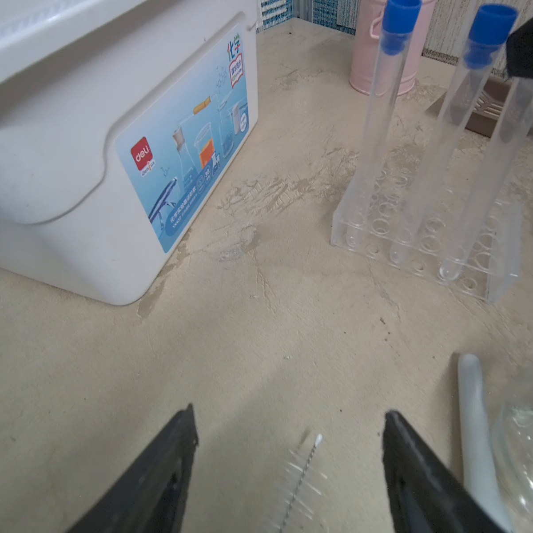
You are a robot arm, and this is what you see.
The arm nudges the pale blue label @ column 176, row 149 directly toward the test tube @ column 496, row 17. In which image direction does the pale blue label @ column 176, row 149 move, right or left?
Answer: right
Would the claim 'the test tube @ column 496, row 17 sits to the left of the pale blue label @ column 176, row 149 from the camera's view' be a mistake?
Answer: yes
If the camera fired its flash, would the pale blue label @ column 176, row 149 catch less of that light than the test tube @ column 496, row 17?
Answer: yes
